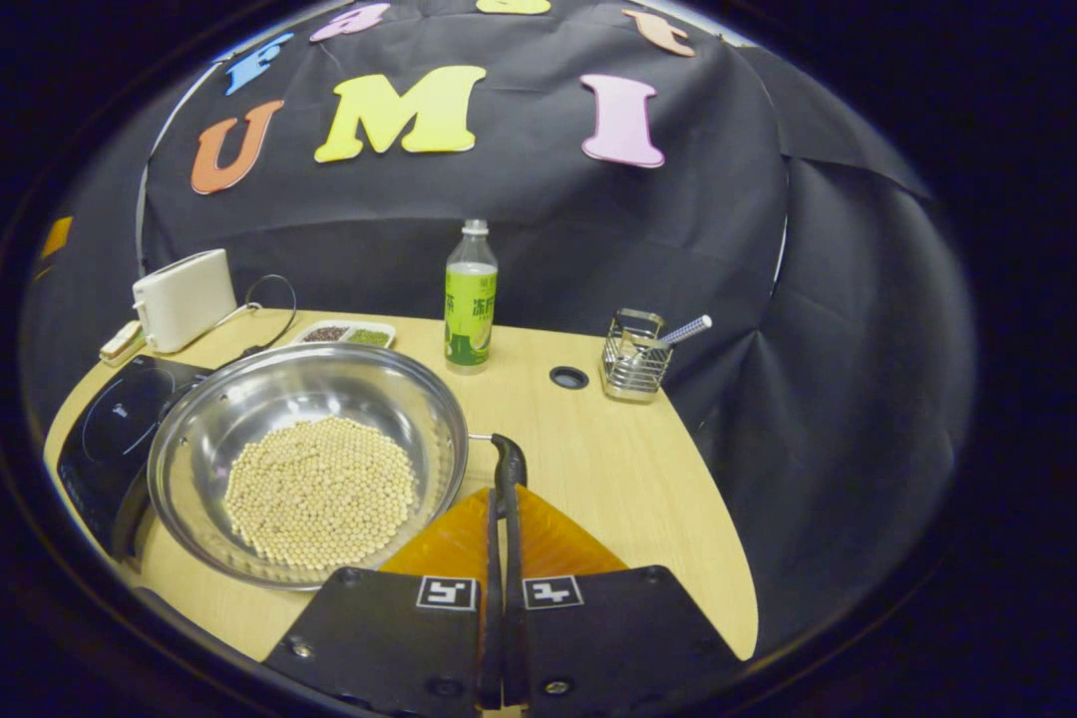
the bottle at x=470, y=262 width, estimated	5.8 cm
